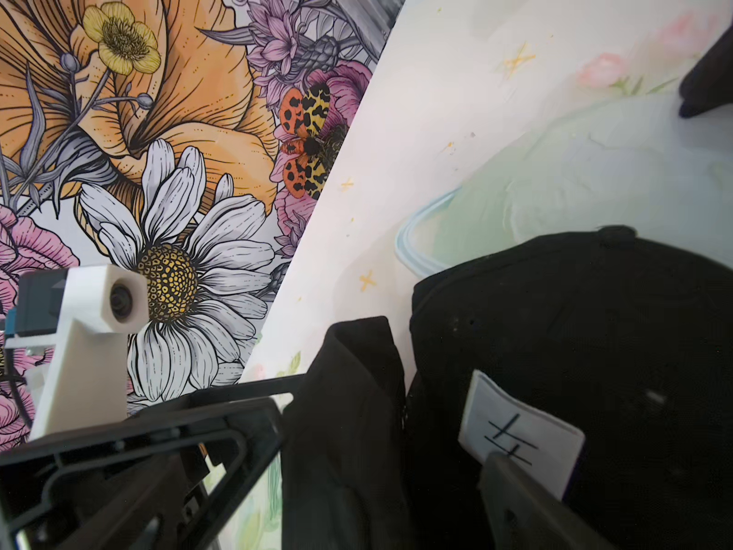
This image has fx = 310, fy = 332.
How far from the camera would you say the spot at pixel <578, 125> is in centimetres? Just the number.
22.8
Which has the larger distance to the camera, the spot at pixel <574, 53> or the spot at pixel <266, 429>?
spot at pixel <574, 53>
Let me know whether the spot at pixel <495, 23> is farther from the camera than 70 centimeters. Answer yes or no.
no
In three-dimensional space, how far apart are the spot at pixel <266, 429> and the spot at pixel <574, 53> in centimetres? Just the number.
30.5
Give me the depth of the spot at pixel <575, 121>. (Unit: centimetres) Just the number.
23.1
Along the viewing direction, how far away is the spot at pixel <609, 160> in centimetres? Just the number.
21.1
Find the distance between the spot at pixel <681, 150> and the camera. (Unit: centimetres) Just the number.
19.0
